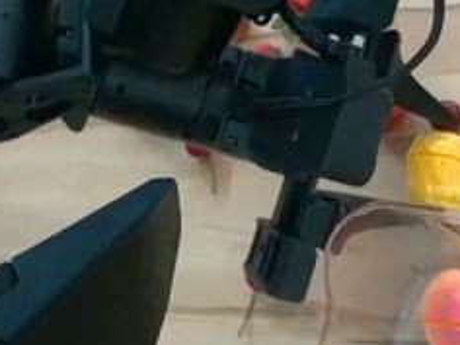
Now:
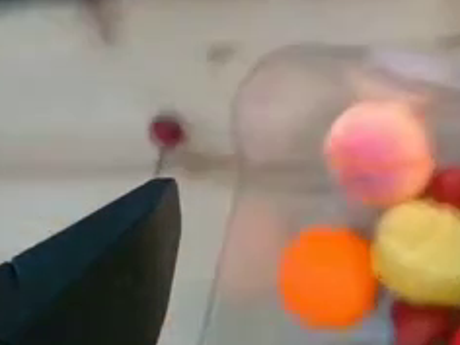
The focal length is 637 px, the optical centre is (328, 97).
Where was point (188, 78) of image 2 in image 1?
hidden
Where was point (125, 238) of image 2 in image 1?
on the gripper
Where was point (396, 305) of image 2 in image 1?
out of view
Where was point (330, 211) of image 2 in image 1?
out of view
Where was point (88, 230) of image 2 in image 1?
on the gripper
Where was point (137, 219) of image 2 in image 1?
on the gripper
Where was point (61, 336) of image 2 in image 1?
on the gripper
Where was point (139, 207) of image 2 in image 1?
on the gripper
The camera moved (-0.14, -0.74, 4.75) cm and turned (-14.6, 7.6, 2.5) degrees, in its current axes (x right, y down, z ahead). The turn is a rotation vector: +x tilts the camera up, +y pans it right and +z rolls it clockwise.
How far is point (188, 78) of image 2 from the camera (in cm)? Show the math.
Same point in image 1: hidden, so can't triangulate
Estimated depth ≈ 38.9 cm
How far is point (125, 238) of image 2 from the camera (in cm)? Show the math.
Same point in image 1: it moves with the camera, so can't triangulate
Estimated depth ≈ 8.1 cm
